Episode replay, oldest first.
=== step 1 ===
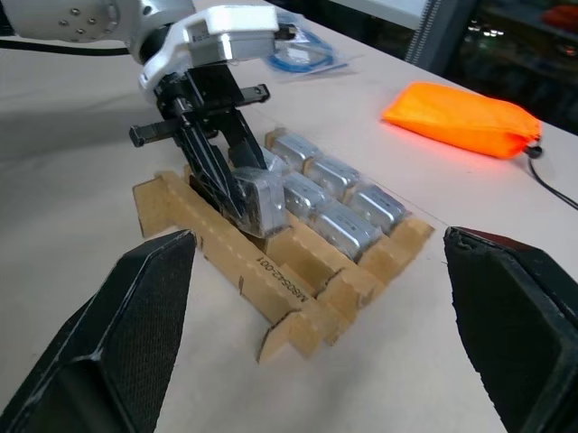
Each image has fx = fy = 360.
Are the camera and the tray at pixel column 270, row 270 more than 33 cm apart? No
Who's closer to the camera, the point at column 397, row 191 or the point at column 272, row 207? The point at column 272, row 207
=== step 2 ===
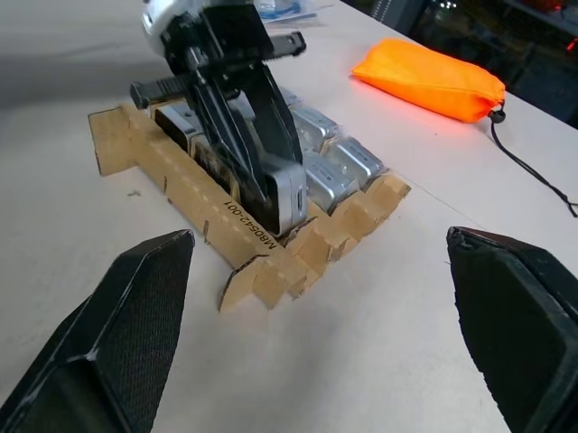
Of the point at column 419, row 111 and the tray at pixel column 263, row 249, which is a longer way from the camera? The point at column 419, row 111
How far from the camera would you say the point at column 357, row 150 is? 28.2 cm
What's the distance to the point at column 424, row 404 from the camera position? 20.3 cm
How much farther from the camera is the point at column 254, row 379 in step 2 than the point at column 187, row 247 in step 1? 9.1 cm
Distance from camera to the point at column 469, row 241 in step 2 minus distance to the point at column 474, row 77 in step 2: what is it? -34.5 cm
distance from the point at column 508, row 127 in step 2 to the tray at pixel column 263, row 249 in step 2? 48.3 cm
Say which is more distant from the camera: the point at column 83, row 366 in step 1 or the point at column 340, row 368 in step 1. The point at column 340, row 368 in step 1
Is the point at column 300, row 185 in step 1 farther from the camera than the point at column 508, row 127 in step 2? No
